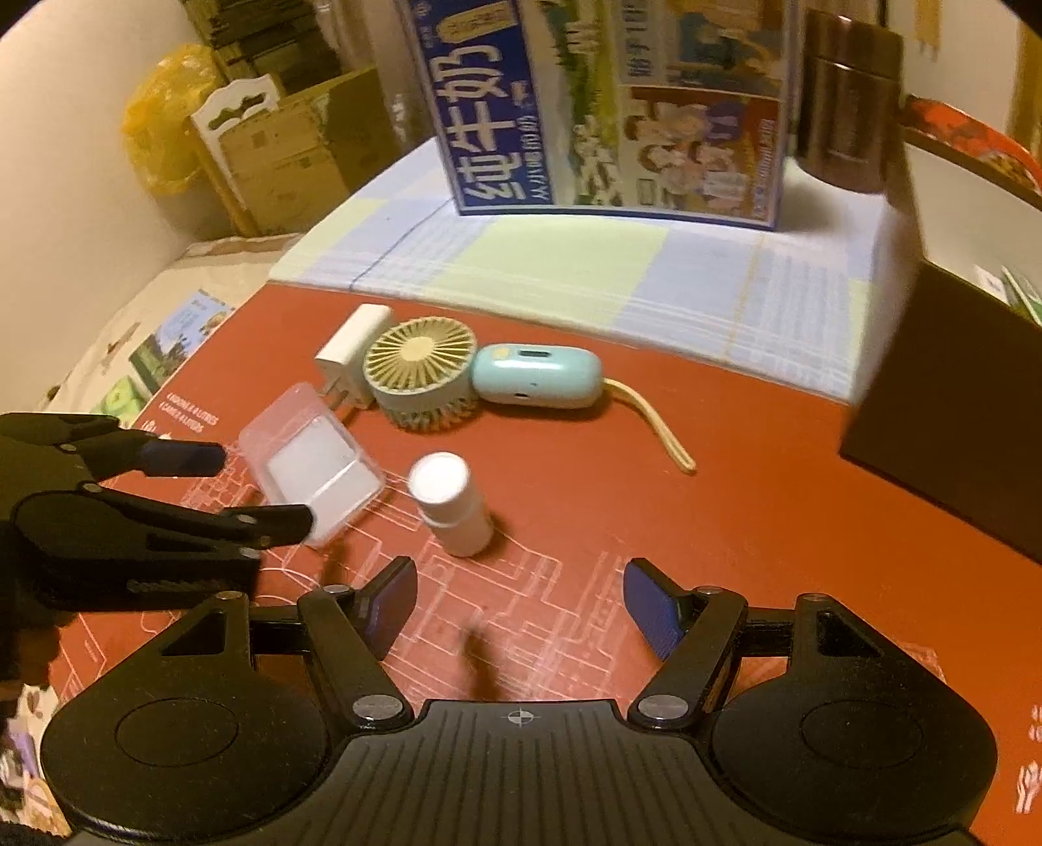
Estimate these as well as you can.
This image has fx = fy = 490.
(1) If you covered the half of the photo that does show the brown canister, which half would stay visible, left or right?
Solution: left
(2) If this photo were flipped left-to-right, on which side would the white charger appear, left or right?
Solution: right
(3) Does a tool sliding straight from the small white bottle at pixel 450,505 to the brown canister move toward the image's left edge?
Solution: no
